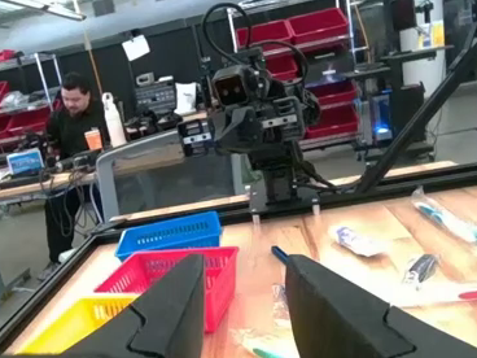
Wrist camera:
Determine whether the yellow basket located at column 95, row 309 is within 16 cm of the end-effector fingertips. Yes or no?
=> No.
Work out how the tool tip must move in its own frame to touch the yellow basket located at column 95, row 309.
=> Left by 13.9 cm / down by 21.5 cm / forward by 30.2 cm.
